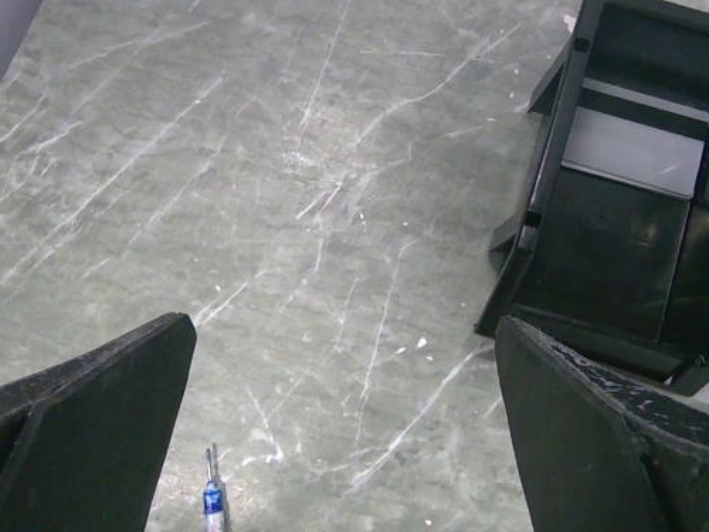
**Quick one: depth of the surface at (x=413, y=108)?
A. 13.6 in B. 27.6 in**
A.

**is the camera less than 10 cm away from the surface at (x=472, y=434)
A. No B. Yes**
A.

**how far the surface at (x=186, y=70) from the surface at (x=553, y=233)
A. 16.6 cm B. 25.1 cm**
B.

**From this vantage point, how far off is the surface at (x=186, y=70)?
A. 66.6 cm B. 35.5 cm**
B.

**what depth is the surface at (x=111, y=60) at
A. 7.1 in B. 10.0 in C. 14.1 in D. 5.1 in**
C.

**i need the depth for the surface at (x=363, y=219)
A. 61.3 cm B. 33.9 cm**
B.

